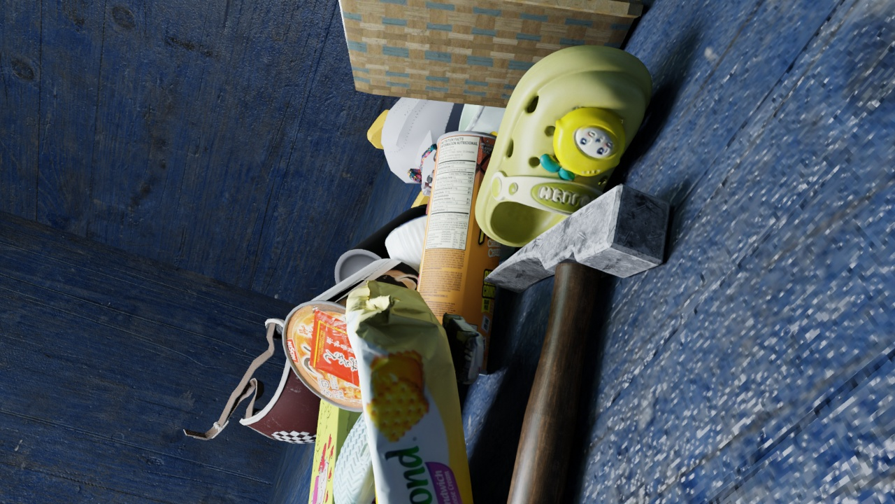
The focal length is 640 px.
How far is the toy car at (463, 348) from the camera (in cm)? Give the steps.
Opposite edges: (452, 314), (471, 384)
True size across the view: about 5.7 cm
Apparent size = sqrt((471 - 452)^2 + (384 - 314)^2) = 73 px
Distance from the camera = focal length * true size / apparent size = 640 * 5.7 / 73 = 50.0 cm
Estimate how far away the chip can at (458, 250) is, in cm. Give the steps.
Opposite edges: (452, 132), (484, 367)
True size across the view: about 22.2 cm
Apparent size = sqrt((484 - 452)^2 + (367 - 132)^2) = 237 px
Distance from the camera = focal length * true size / apparent size = 640 * 22.2 / 237 = 59.9 cm
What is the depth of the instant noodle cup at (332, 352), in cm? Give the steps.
Opposite edges: (388, 259), (325, 400)
True size across the view: about 15.5 cm
Apparent size = sqrt((388 - 325)^2 + (400 - 259)^2) = 154 px
Distance from the camera = focal length * true size / apparent size = 640 * 15.5 / 154 = 64.4 cm
